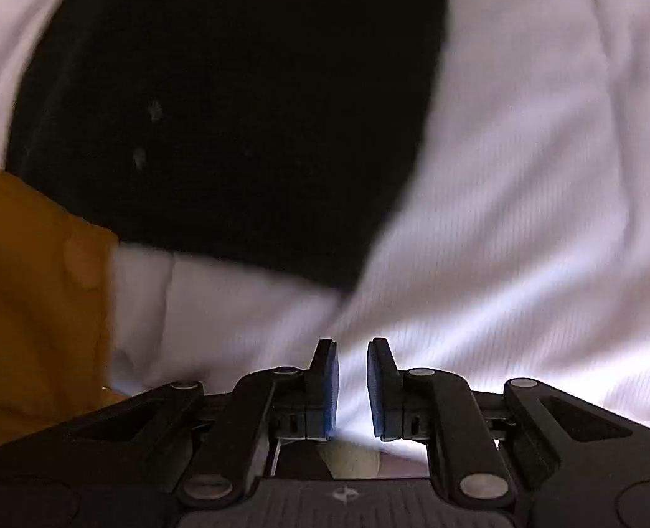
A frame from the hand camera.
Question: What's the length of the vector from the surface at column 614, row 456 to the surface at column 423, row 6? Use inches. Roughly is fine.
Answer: approx 13 inches

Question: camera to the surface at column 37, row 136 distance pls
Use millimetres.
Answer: 333 millimetres.

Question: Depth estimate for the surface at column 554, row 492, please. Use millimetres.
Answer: Around 54 millimetres.

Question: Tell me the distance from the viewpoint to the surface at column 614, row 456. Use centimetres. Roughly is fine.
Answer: About 6 centimetres from the camera.

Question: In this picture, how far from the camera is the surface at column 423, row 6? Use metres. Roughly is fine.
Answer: 0.30 metres from the camera.

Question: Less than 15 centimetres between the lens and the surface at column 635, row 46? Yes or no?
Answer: no

